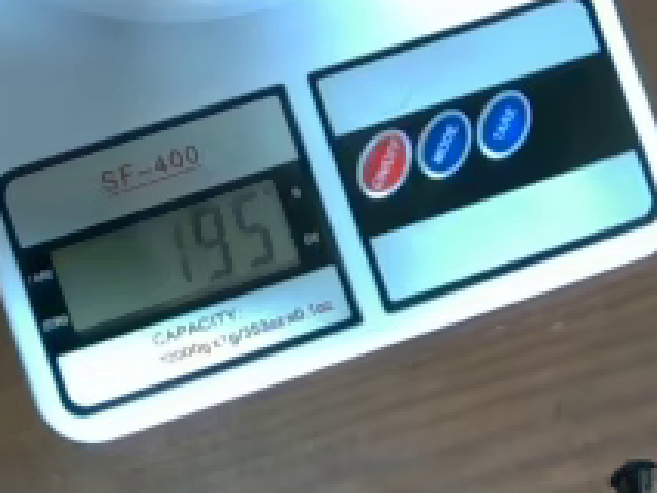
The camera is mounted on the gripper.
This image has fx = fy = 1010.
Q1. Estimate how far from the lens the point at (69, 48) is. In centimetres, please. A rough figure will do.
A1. 22 centimeters

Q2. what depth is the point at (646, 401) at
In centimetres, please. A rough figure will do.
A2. 25 centimeters

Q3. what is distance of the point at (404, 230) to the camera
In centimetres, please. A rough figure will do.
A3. 23 centimeters

